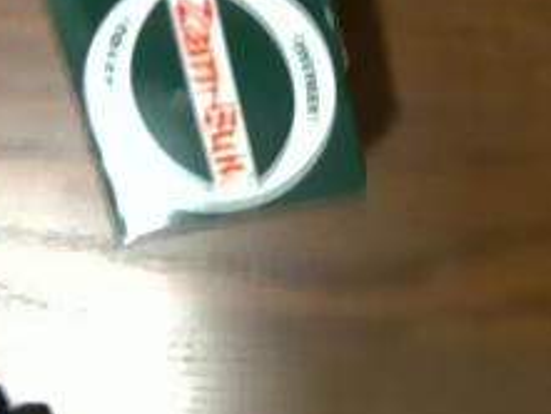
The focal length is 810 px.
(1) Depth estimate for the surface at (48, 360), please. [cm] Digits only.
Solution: 24.5
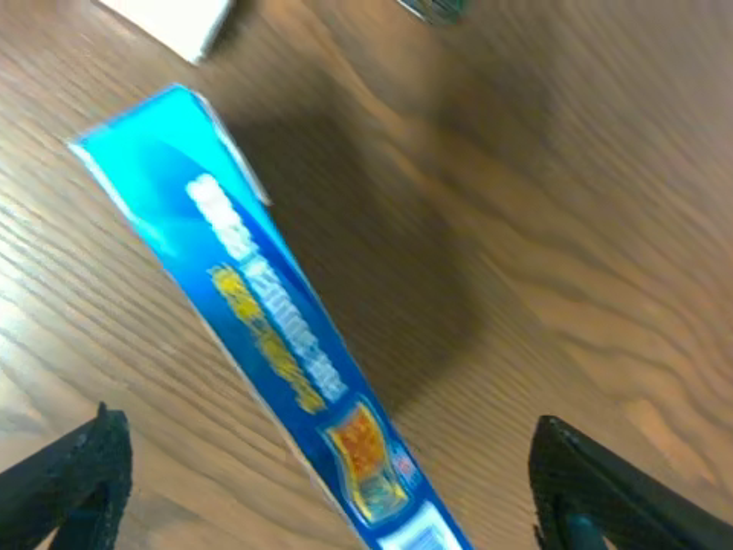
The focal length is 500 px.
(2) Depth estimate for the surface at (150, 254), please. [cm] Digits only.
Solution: 19.0
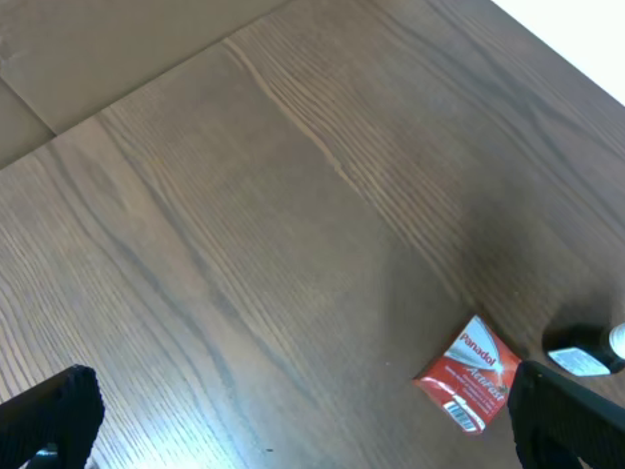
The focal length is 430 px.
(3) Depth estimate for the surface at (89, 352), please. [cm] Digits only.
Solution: 43.3
